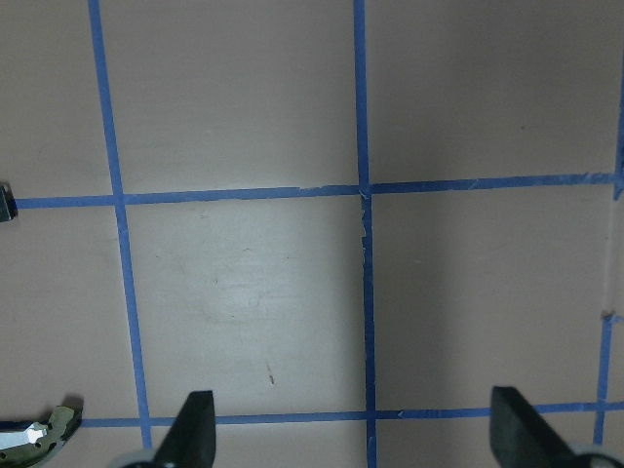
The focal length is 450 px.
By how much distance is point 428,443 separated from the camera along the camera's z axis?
483mm

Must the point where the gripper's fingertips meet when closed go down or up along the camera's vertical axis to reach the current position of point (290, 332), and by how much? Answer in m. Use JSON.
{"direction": "down", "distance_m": 0.042}

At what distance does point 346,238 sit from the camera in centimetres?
44.5

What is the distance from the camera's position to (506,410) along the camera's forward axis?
0.436ft

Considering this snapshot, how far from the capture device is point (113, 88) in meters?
0.423

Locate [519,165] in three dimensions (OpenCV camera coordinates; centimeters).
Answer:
(19.4, -6.7, 42.8)

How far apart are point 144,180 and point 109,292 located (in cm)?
12.0

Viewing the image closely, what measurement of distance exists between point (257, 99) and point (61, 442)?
0.397m

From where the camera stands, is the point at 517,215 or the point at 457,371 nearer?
the point at 517,215

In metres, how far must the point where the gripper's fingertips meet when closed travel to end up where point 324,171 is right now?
0.298

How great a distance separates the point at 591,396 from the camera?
46.9 cm

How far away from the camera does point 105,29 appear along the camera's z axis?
0.414 m

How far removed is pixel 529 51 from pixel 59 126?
443mm

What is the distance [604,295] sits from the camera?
17.69 inches

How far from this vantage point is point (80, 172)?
43.8 cm

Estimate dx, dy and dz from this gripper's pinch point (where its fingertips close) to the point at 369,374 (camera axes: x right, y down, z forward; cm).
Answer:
(4.4, 8.7, 31.0)

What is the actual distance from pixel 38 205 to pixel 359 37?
0.348m

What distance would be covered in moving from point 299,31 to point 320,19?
0.070ft

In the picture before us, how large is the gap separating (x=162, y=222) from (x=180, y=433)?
35.3 cm

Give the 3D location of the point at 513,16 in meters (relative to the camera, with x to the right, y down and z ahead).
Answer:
(0.178, -0.197, 0.405)

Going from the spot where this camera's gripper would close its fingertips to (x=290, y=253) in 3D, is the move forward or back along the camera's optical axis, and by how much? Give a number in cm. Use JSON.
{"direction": "forward", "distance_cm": 28.9}

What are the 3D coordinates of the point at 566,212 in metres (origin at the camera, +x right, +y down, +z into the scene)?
(0.243, -0.023, 0.435)

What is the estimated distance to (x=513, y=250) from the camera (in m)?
0.443

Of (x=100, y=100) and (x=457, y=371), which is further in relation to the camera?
(x=457, y=371)
